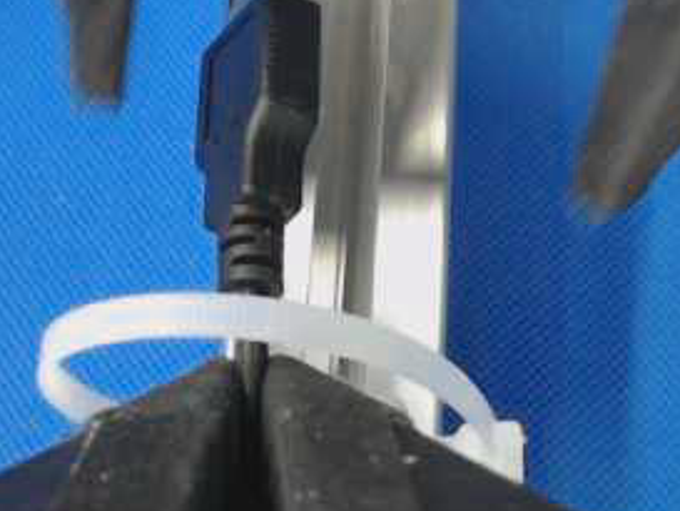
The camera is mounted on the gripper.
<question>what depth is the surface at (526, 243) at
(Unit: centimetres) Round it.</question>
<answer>25 cm</answer>
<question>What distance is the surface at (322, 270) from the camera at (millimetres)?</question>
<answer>219 mm</answer>
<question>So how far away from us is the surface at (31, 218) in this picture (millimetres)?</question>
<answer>245 mm</answer>
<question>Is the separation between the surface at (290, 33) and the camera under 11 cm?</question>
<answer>no</answer>
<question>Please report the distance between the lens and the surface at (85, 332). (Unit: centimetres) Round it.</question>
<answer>15 cm</answer>
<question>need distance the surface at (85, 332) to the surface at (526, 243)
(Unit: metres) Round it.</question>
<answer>0.11 m</answer>
